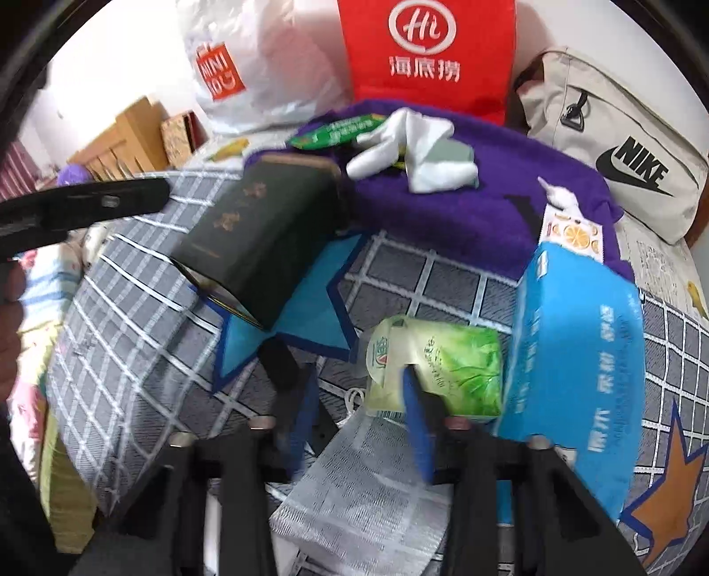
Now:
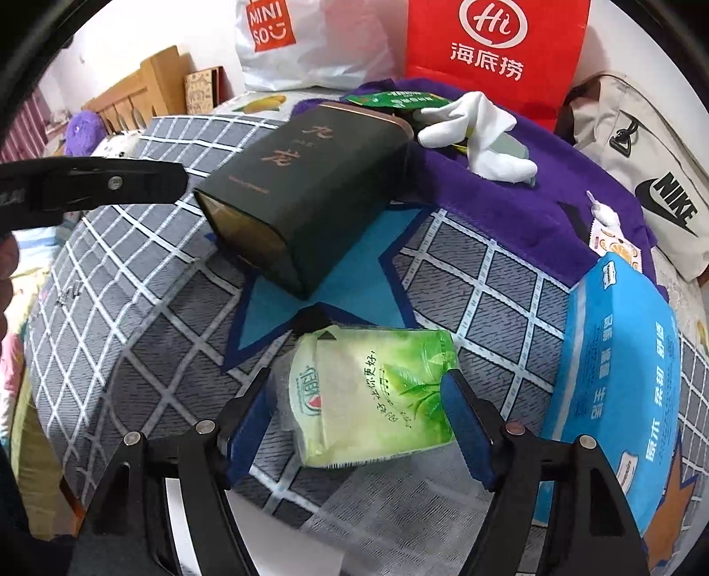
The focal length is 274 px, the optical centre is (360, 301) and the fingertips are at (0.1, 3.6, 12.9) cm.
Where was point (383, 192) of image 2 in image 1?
[324, 228]
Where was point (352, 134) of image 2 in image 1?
[282, 187]
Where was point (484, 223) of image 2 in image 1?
[421, 237]
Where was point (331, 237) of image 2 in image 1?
[276, 280]
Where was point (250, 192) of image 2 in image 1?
[207, 257]
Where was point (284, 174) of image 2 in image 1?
[229, 238]
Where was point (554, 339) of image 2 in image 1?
[501, 335]
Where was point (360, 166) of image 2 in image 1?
[291, 217]
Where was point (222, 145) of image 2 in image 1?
[195, 200]
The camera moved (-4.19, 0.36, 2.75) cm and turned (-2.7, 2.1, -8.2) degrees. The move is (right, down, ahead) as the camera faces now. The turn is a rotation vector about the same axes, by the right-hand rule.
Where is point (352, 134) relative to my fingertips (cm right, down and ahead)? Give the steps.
Match in image 1: (282, 187)
Lens distortion: too large to triangulate
Depth by eye ≈ 13.6 cm
Right of the camera ≈ -0.5 cm
Down from the camera ≈ -9.6 cm
Offset = (right, down, depth) − fingertips = (-0.5, -9.6, 13.6) − (0.1, 3.6, 12.9) = (-0.6, -13.2, 0.7) cm
Would the fingertips close on that exact spot? no
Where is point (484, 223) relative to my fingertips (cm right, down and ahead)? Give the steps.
Match in image 1: (421, 237)
Lens distortion: too large to triangulate
Depth by eye ≈ 17.4 cm
Right of the camera ≈ 8.8 cm
Down from the camera ≈ -5.5 cm
Offset = (right, down, depth) − fingertips = (8.8, -5.5, 17.4) − (0.1, 3.6, 12.9) = (8.7, -9.1, 4.5) cm
Would the fingertips close on that exact spot? no
